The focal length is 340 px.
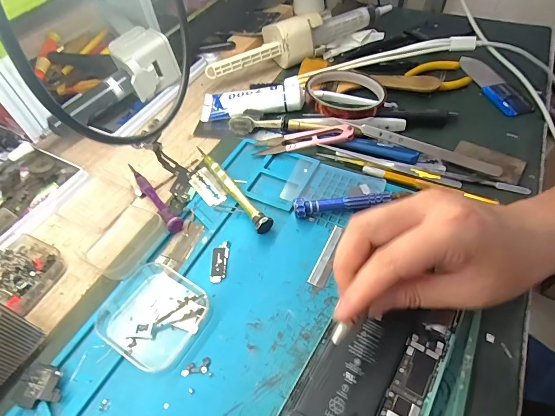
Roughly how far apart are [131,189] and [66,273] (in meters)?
0.094

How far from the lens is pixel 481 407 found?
20.6 cm

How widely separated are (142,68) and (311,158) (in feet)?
0.693

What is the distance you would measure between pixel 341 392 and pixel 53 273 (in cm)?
24.5

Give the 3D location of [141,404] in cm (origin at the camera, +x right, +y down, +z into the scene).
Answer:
(-8.6, 12.5, 21.8)

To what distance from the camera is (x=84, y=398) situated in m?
0.221

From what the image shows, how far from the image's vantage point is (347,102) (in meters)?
0.389

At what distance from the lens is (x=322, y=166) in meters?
0.332

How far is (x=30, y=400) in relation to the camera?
0.710ft

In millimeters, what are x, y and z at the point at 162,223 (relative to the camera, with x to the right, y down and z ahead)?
(-97, 13, 290)

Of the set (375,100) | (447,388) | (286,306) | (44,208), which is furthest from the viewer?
(375,100)

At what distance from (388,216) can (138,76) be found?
312 millimetres

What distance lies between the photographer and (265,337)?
0.239 m

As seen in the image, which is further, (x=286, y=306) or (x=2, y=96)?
(x=2, y=96)

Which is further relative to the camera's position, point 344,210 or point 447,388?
point 344,210

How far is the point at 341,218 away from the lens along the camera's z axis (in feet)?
0.974

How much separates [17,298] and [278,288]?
204mm

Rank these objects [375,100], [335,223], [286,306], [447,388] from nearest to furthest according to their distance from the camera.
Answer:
[447,388]
[286,306]
[335,223]
[375,100]

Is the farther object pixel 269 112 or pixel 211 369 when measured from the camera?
pixel 269 112

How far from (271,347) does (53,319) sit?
169 mm

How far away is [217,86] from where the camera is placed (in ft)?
1.439

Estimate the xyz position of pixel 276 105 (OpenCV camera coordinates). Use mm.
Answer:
(-1, -112, 377)

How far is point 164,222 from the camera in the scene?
29.2 centimetres
